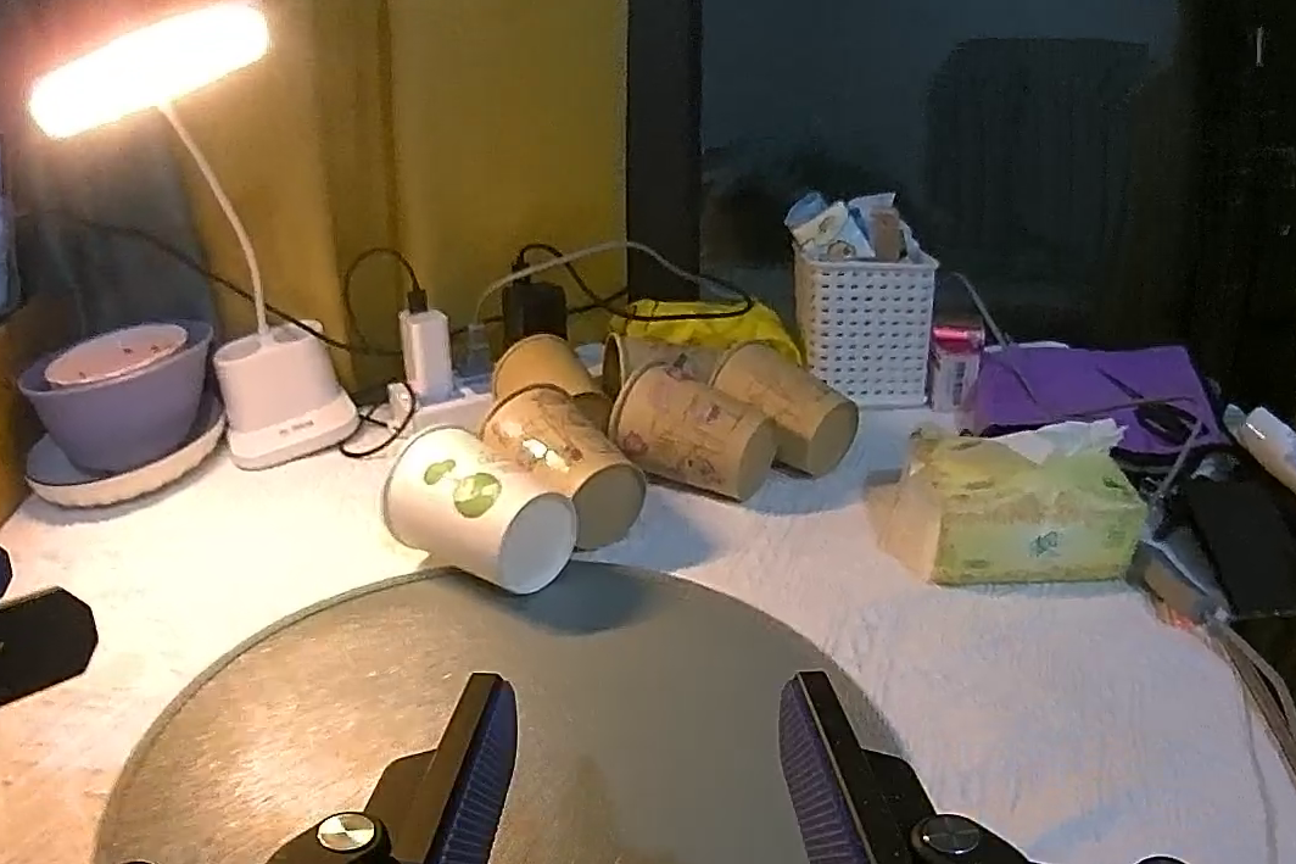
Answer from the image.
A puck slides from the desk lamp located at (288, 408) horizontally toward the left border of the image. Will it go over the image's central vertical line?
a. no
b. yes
a
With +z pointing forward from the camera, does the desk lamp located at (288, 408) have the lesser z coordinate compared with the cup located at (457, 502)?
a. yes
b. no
b
